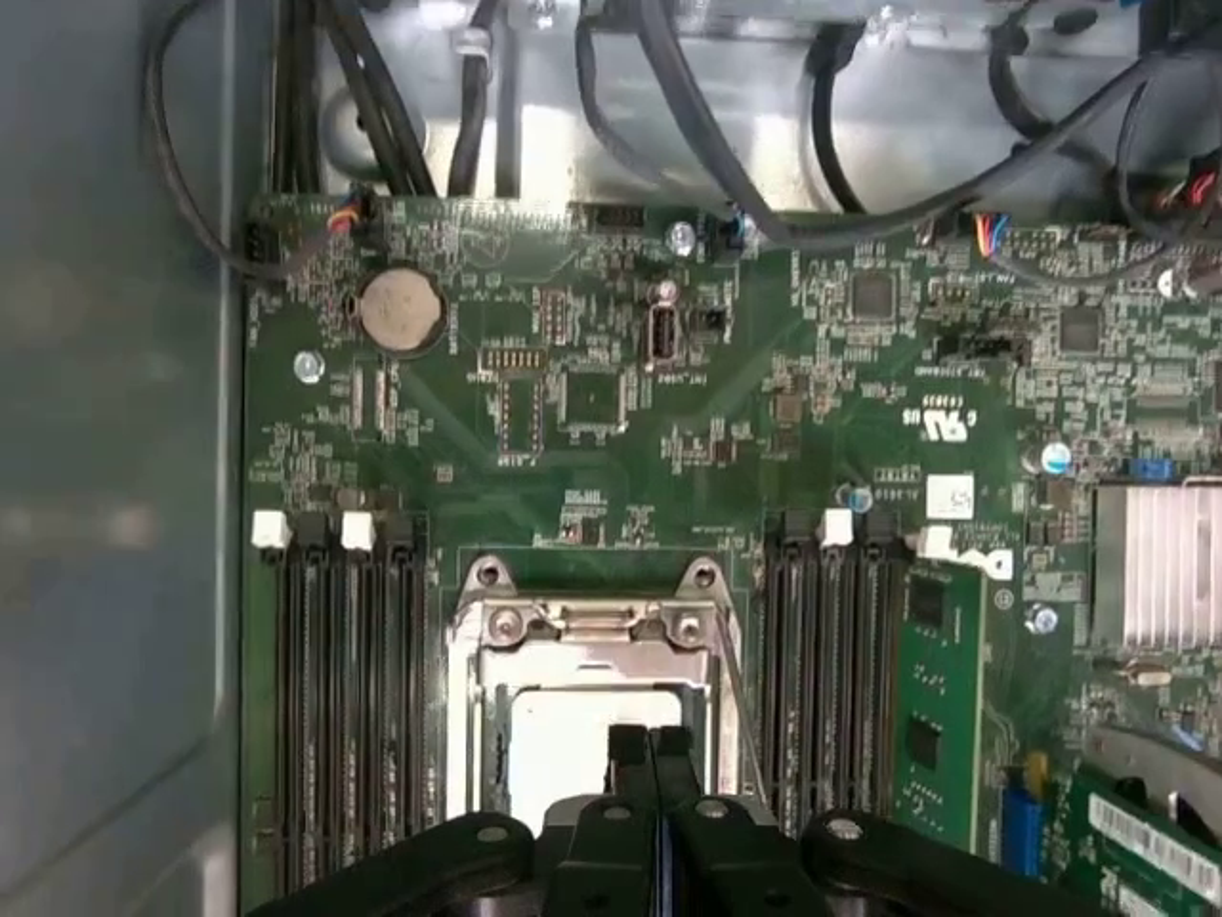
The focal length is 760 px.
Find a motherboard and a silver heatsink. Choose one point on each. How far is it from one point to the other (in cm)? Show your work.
Motherboard: pixel (863, 514), depth: about 18.5 cm
Silver heatsink: pixel (1159, 533), depth: about 19.3 cm
Offset across the image: about 8.0 cm
Depth offset = 19.3 - 18.5 = 0.8 cm
Distance = sqrt(offset across the image^2 + depth offset^2) = sqrt(8.0^2 + 0.8^2) = 8.0 cm
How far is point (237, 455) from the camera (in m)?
0.190
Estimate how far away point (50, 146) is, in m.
0.121
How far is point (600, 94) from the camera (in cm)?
20.9
